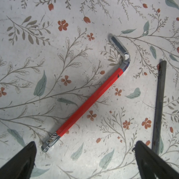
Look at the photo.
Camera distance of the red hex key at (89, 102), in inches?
5.7 in from the camera.
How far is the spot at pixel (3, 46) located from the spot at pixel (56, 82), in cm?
I get 8.6 cm.
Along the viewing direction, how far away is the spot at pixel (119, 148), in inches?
6.2 in, roughly.
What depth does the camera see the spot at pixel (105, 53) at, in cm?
I'd estimate 16.3 cm.
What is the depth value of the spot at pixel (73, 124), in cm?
About 13.9 cm.
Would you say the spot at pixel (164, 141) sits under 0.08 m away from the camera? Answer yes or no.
No
